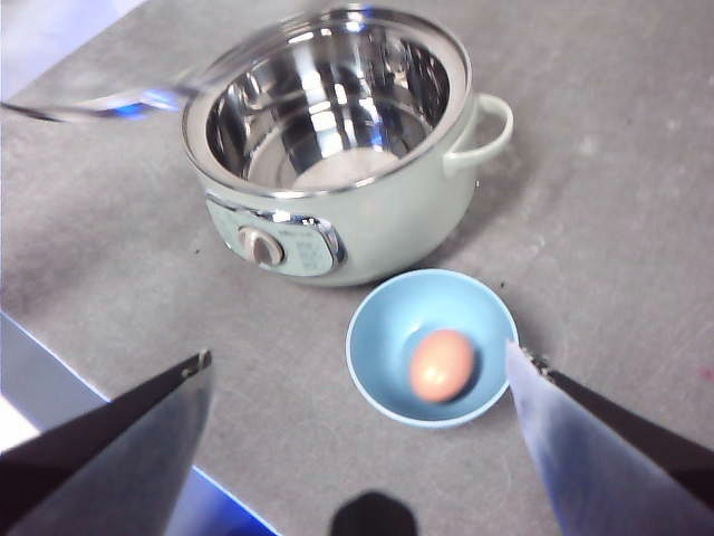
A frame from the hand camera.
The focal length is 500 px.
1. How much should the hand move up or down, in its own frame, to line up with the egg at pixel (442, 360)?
Down 0.122 m
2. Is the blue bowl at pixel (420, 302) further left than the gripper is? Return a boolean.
False
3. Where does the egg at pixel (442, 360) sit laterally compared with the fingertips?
Right 0.056 m
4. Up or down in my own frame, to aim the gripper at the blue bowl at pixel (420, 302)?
Down
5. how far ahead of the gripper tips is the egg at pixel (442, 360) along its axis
0.199 m
